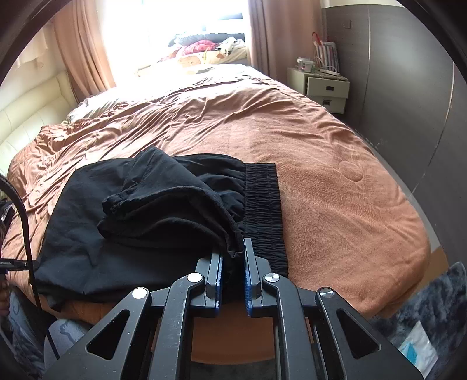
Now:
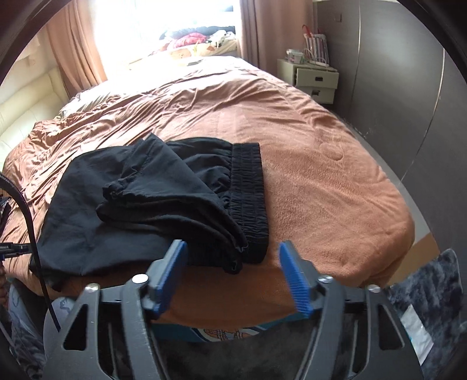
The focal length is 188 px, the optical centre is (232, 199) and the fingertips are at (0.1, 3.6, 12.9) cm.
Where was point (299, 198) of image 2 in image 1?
[319, 227]
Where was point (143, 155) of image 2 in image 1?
[143, 166]
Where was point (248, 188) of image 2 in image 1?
[264, 218]
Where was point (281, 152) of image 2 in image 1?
[299, 172]
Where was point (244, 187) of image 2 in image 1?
[260, 217]
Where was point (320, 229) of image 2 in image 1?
[341, 262]
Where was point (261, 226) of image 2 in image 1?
[280, 265]
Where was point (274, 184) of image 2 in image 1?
[292, 211]
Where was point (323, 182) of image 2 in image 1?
[344, 207]
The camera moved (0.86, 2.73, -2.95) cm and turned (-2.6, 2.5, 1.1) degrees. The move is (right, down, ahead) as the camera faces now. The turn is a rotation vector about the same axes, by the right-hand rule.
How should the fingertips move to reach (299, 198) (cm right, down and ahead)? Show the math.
In image 1: (319, 227)
Lens distortion: too large to triangulate
Depth ≈ 27.5 cm
Right of the camera ≈ 10.2 cm
Down from the camera ≈ -0.1 cm
From the fingertips = (right, down, depth) − fingertips = (10.2, -0.1, 27.5) − (0.1, 3.6, 12.9) = (10.1, -3.7, 14.6) cm
Would closing now pinch that exact spot? no
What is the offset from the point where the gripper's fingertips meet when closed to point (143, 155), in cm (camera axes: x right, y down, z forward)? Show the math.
In image 1: (143, 166)
Lens distortion: too large to triangulate
Depth ≈ 28.3 cm
Right of the camera ≈ -15.0 cm
Down from the camera ≈ -7.3 cm
From the fingertips = (right, down, depth) − fingertips = (-15.0, -7.3, 28.3) − (0.1, 3.6, 12.9) = (-15.1, -10.9, 15.4) cm
Would closing now pinch that exact spot? no
